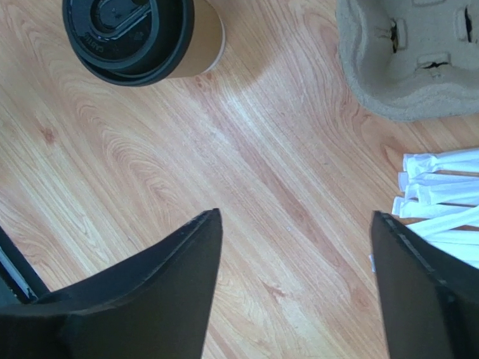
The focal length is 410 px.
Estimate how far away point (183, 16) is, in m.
0.249
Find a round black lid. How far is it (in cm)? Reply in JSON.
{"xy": [127, 7], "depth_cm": 24.6}
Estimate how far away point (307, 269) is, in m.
0.354
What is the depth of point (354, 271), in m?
0.344
